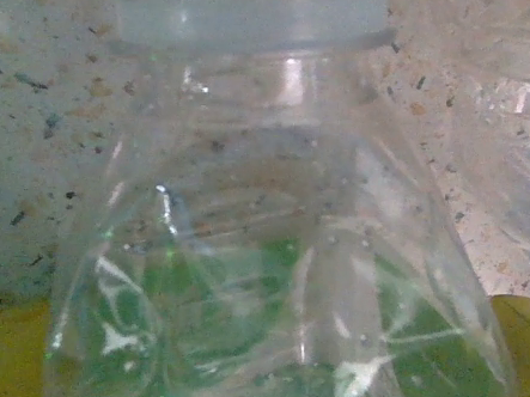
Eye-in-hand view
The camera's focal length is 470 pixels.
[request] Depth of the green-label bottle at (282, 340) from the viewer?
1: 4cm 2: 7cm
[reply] 2
